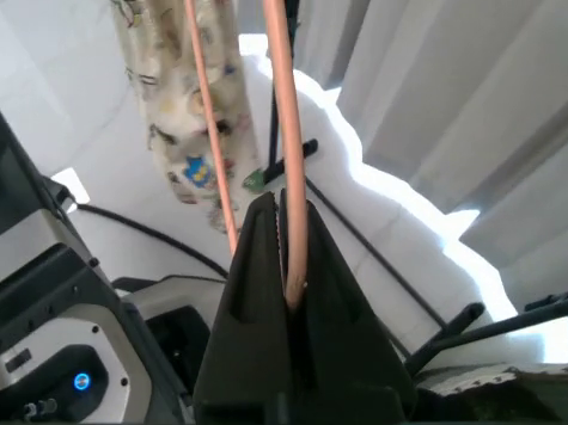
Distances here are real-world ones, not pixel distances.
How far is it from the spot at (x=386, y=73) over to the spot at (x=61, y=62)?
Looks like 118.2 centimeters.
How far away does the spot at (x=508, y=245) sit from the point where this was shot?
Roughly 109.4 centimeters.
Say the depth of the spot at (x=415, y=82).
Somewhere near 105.2 centimeters.
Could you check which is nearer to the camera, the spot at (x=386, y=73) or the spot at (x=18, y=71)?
Pretty sure it's the spot at (x=386, y=73).
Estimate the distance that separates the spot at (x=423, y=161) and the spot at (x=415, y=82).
About 24.6 centimeters, straight-line.
